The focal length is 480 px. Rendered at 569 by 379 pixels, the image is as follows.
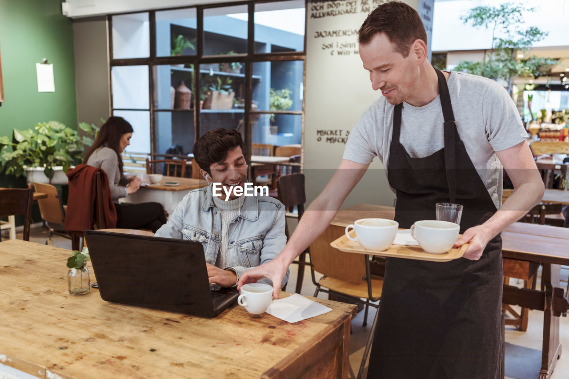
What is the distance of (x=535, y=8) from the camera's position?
23.5ft

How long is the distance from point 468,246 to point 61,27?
21.4 feet

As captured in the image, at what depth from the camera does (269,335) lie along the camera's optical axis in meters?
1.20

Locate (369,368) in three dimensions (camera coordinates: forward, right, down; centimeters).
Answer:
(162, 29, 61)

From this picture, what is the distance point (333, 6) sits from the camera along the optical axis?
4.68 metres

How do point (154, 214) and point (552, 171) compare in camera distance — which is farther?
point (552, 171)

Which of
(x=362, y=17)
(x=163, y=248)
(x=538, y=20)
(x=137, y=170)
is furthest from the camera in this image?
(x=538, y=20)

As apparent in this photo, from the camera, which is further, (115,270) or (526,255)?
(526,255)

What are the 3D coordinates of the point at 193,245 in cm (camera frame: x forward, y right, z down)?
(120, -23, 14)

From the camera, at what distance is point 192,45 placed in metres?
5.60

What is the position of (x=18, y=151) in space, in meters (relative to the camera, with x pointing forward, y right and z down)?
(5.49, -3.05, -0.44)

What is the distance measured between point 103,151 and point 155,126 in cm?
235

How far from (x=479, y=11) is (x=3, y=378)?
816cm

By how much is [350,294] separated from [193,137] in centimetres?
371

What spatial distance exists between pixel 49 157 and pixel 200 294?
5.06 m

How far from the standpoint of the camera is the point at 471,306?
1463 millimetres

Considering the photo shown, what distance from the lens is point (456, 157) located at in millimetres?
1425

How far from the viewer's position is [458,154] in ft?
4.66

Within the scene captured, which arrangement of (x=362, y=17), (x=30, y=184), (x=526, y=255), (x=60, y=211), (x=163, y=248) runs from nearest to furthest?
1. (x=163, y=248)
2. (x=526, y=255)
3. (x=60, y=211)
4. (x=362, y=17)
5. (x=30, y=184)

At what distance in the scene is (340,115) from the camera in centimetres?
479

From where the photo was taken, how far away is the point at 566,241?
2.53m

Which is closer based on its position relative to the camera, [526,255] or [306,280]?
[526,255]

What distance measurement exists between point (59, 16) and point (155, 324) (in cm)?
618
